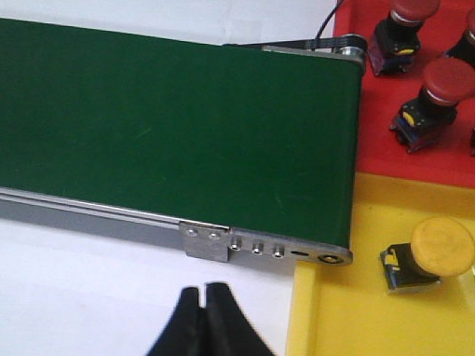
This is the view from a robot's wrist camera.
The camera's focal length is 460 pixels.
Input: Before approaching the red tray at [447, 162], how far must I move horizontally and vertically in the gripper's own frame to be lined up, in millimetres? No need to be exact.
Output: 201 mm right and 38 mm down
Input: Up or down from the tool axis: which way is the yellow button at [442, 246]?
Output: down
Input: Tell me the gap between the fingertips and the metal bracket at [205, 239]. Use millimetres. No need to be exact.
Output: 204 mm
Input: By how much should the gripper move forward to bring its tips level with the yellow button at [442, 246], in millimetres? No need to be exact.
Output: 156 mm
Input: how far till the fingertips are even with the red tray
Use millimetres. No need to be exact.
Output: 274 mm
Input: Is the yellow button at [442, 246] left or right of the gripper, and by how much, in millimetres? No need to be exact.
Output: 143 mm right
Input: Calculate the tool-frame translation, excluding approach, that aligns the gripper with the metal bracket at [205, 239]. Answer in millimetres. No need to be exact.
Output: 1 mm left and 70 mm down
